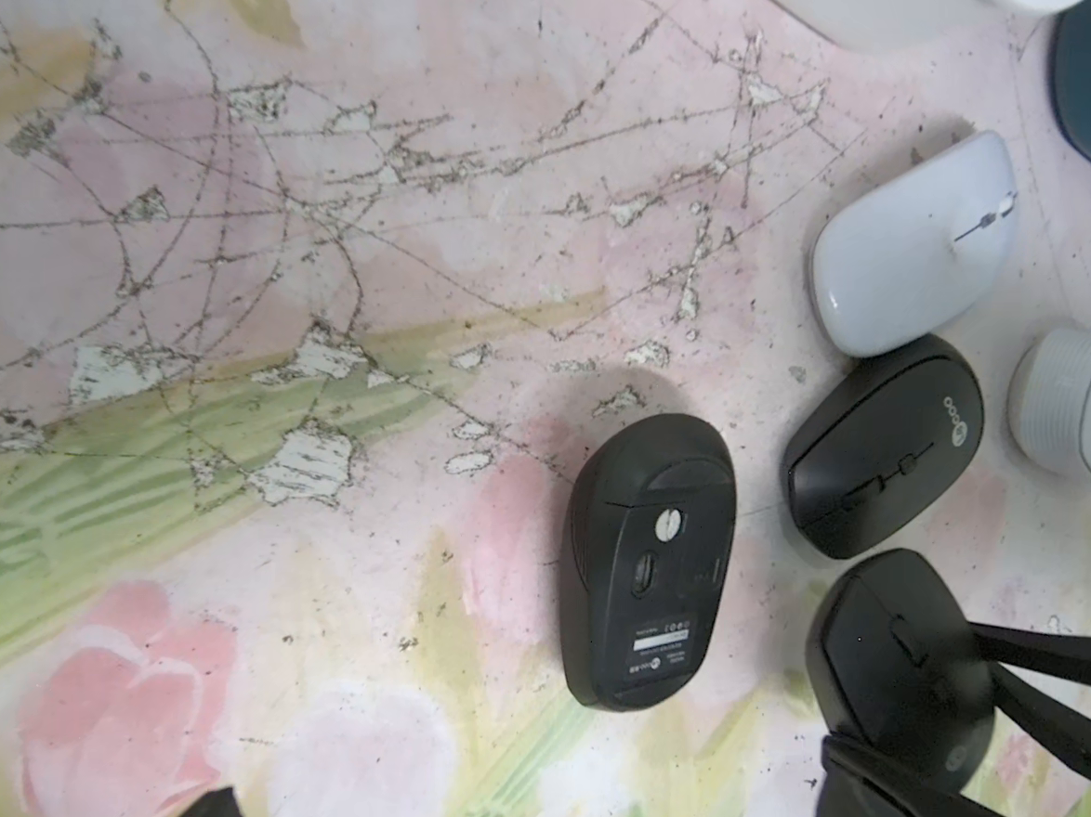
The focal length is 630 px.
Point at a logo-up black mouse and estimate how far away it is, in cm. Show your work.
Position in the image: (886, 446)
Edges: (798, 531), (967, 362)
Size in pixels = √((967 - 798)² + (531 - 362)²) = 239 px
True size ≈ 8.9 cm
Distance from the camera = focal length · true size / size in pixels = 630 · 8.9 / 239 = 23.5 cm
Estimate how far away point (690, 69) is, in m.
0.21
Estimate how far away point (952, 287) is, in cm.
23.9
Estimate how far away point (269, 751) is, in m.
0.19
